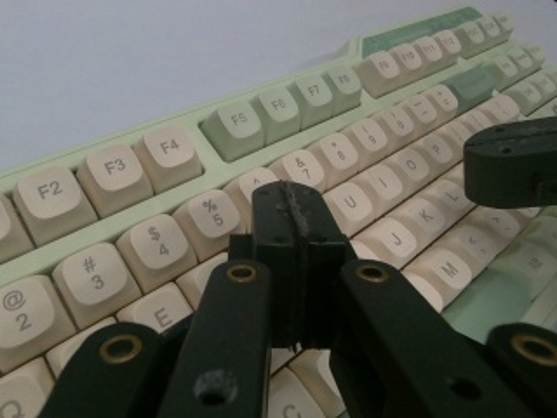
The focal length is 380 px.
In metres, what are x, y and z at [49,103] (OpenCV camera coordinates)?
(-0.103, -0.048, 0.160)

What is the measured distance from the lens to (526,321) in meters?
0.14

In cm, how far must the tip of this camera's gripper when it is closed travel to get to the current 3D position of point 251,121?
4.4

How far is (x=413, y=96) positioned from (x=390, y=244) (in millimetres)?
78

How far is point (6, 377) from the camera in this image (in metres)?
0.08

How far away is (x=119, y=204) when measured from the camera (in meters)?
0.11

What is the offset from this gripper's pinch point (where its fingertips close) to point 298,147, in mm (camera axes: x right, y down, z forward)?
(8, -30, 33)

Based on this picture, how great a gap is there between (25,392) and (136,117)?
0.13m

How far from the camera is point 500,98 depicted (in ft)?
0.66

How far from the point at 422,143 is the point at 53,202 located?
0.14m

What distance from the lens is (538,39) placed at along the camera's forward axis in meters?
0.35

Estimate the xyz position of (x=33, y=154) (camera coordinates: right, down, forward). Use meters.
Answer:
(-0.100, -0.023, 0.145)

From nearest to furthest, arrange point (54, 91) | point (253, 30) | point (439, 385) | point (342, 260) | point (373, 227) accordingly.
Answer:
point (439, 385)
point (342, 260)
point (373, 227)
point (54, 91)
point (253, 30)

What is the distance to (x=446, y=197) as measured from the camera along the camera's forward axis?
0.498 ft

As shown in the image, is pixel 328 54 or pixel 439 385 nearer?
pixel 439 385

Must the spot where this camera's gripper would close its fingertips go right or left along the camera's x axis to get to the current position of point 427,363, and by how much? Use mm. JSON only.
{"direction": "right", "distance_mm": 20}

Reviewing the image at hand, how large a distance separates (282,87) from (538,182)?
0.297 feet

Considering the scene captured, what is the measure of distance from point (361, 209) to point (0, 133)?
0.483ft

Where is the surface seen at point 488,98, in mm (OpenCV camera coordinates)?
(108, -57, 205)

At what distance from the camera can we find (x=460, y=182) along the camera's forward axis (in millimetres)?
159

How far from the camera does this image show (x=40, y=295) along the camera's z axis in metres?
0.09

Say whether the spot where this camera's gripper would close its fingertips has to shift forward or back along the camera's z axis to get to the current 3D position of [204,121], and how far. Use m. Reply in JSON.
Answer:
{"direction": "forward", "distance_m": 0.022}

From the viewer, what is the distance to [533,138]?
131 millimetres

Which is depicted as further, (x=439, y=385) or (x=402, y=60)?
(x=402, y=60)

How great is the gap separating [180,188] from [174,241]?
2.3 cm

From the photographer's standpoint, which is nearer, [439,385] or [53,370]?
[439,385]

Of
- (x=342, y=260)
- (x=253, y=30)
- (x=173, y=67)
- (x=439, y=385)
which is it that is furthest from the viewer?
(x=253, y=30)
